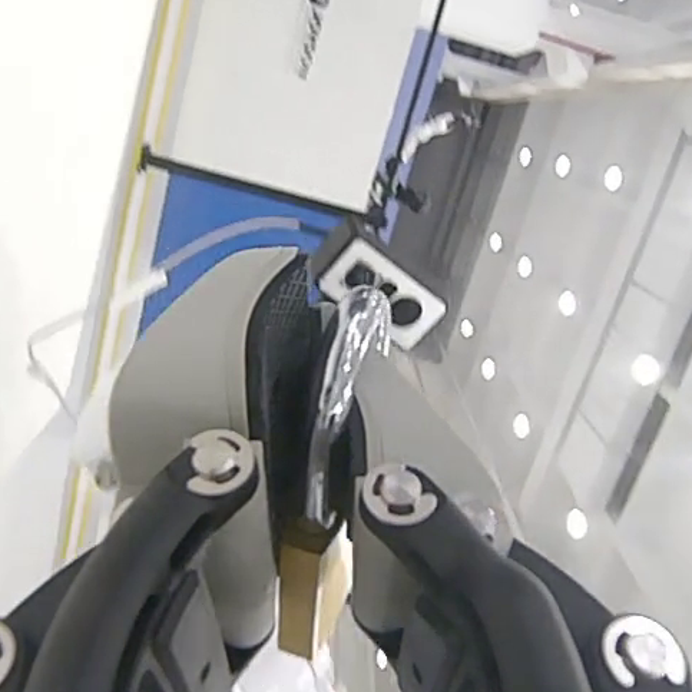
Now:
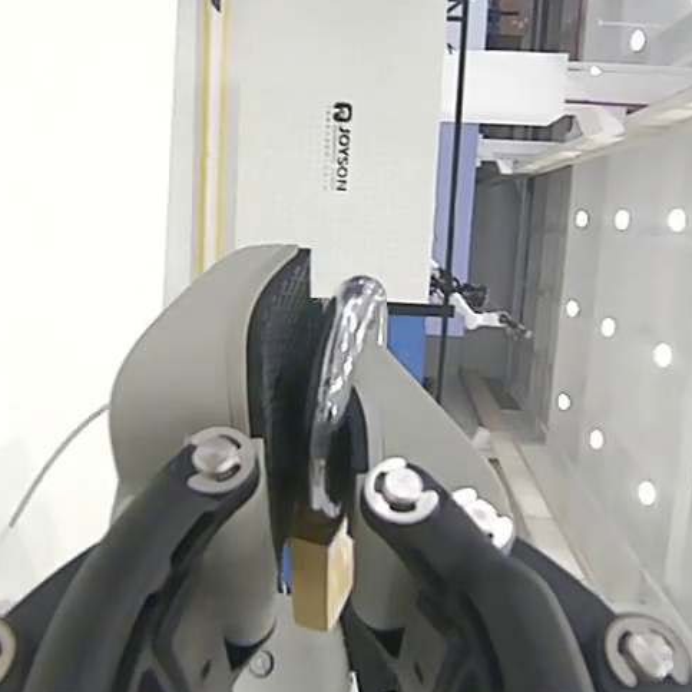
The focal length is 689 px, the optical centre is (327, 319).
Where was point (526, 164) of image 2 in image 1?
[486, 89]
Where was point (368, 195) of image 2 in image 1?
[328, 87]
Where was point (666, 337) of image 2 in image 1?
[574, 287]
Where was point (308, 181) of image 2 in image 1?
[270, 58]
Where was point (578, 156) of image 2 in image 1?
[537, 94]
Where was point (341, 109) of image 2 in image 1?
out of view
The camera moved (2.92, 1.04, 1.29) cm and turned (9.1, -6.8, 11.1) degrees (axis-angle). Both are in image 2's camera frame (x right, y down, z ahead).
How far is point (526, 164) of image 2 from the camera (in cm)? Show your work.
Same point in image 1: (486, 89)
Lens distortion: small
Corrected for the turn = (486, 89) rotated by (-9.1, 6.8, -11.1) degrees = (529, 166)
Parallax in x = 529 - 526 = 3 px, too small to triangulate
Depth by eye: about 775.6 cm
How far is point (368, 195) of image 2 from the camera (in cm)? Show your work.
Same point in image 1: (328, 87)
Lens distortion: small
Corrected for the turn = (328, 87) rotated by (-9.1, 6.8, -11.1) degrees = (375, 199)
Parallax in x = 375 - 368 = 7 px, too small to triangulate
Depth by eye: about 309.7 cm
